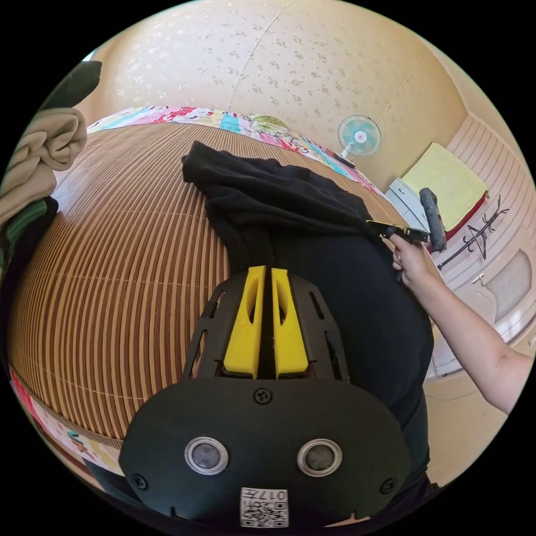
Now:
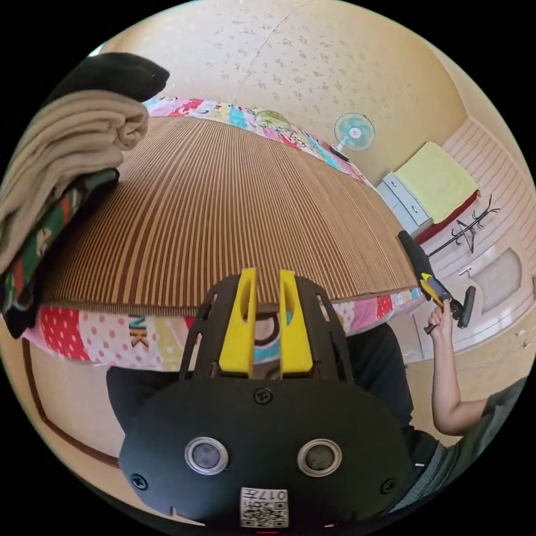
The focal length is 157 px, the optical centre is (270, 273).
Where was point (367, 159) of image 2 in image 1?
[373, 165]
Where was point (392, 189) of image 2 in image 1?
[400, 196]
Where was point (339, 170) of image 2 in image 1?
[348, 177]
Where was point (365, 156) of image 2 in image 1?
[372, 161]
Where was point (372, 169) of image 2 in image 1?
[379, 176]
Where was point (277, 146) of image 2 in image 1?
[275, 151]
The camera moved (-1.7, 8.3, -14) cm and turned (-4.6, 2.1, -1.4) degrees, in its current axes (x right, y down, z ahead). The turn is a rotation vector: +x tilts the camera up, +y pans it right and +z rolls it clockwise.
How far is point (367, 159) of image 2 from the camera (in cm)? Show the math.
In image 1: (373, 165)
Lens distortion: too large to triangulate
Depth by eye ≈ 149.3 cm
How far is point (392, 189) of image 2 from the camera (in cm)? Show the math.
In image 1: (400, 196)
Lens distortion: too large to triangulate
Depth by eye ≈ 163.7 cm
